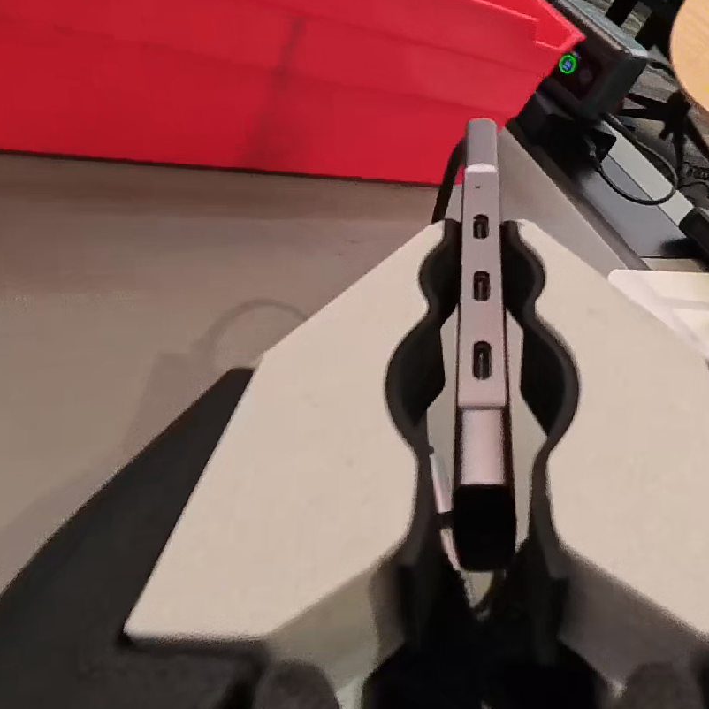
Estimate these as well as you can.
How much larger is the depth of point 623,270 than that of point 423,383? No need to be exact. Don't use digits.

Twenty-nine centimetres

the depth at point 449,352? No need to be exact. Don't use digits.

Twenty-six centimetres

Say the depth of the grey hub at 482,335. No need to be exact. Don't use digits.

Eleven centimetres

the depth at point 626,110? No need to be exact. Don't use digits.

Two hundred ninety-two centimetres

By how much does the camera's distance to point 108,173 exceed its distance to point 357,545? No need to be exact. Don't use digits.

Twenty centimetres

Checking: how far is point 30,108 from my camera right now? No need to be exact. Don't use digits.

Twenty-five centimetres

